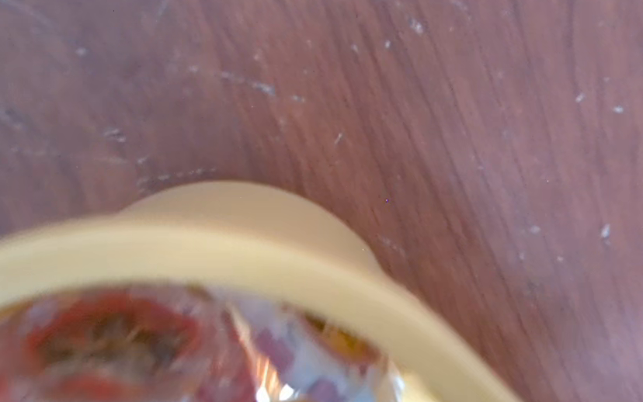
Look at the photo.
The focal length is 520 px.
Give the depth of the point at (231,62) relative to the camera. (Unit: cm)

11.4

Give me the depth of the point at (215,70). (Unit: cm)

11.5

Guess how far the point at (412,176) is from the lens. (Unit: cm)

12.2

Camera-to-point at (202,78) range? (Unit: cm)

11.5

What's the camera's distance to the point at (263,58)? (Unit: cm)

11.4

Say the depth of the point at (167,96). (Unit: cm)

11.6

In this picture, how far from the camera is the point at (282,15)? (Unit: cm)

11.2

